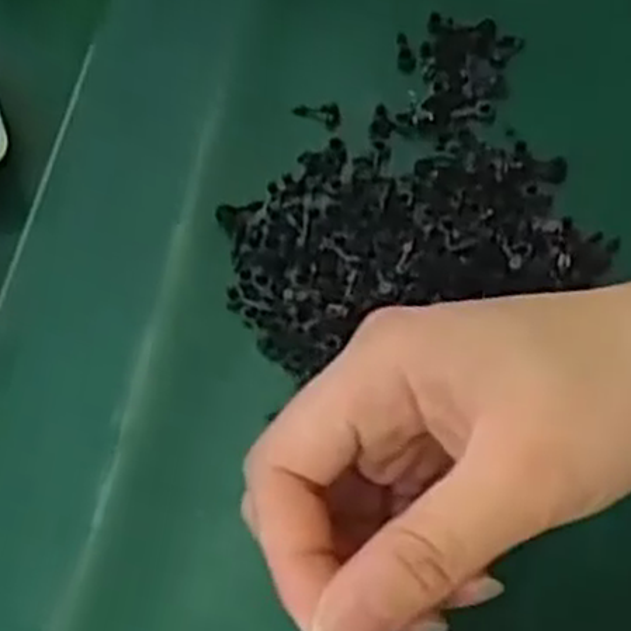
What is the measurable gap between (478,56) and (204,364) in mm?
161

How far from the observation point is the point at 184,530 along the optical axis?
1.090ft

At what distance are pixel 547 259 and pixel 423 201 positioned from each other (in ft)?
0.157

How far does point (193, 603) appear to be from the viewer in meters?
0.329

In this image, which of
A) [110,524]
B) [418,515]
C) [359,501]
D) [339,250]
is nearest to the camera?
[418,515]

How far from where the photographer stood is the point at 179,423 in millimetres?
337

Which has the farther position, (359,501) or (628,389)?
(359,501)

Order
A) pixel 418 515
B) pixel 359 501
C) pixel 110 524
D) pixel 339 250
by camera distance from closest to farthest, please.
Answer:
1. pixel 418 515
2. pixel 359 501
3. pixel 110 524
4. pixel 339 250

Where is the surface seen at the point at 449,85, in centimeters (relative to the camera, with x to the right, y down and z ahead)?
(5.0, -8.5, 40.0)

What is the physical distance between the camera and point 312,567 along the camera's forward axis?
232 mm

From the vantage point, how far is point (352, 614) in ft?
0.729

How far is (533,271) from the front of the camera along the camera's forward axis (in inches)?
13.97

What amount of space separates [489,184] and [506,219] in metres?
0.015

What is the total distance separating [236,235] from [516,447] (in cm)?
17.1

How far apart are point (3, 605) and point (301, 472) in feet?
0.493

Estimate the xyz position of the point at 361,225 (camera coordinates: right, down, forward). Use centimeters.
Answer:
(1.6, -3.1, 37.5)

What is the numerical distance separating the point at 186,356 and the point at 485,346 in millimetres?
137

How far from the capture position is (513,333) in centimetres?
23.7

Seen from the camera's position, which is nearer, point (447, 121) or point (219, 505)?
point (219, 505)

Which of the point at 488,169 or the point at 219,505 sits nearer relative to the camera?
the point at 219,505

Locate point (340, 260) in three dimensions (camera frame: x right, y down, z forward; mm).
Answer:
(9, -18, 366)

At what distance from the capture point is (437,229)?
1.220 ft

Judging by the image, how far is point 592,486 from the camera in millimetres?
230
